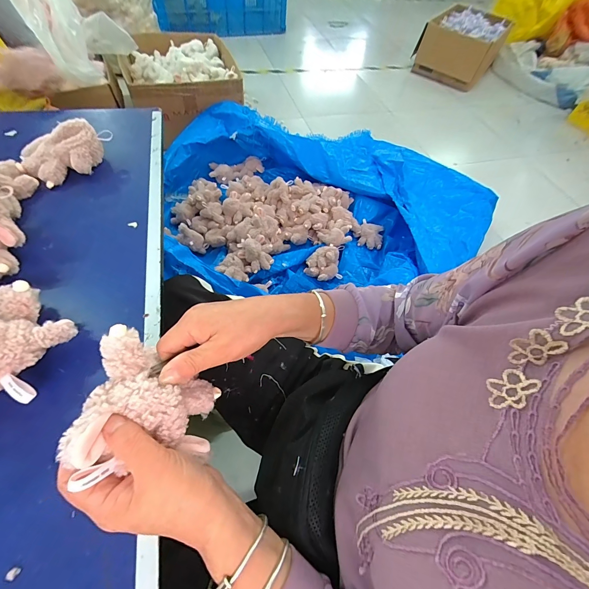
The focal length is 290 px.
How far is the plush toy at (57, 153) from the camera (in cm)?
50.6
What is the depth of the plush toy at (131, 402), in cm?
26.7
